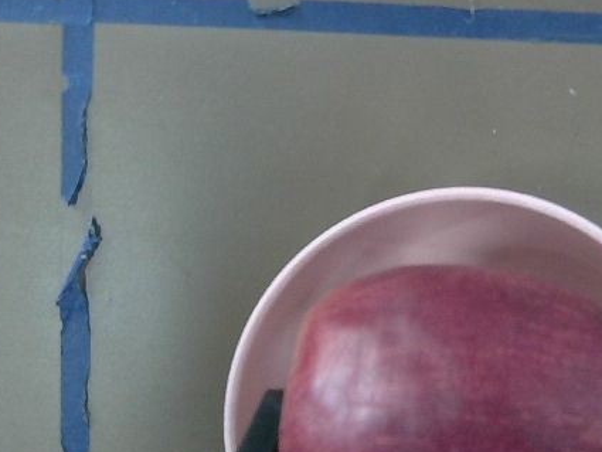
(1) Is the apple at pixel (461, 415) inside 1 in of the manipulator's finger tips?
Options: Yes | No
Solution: No
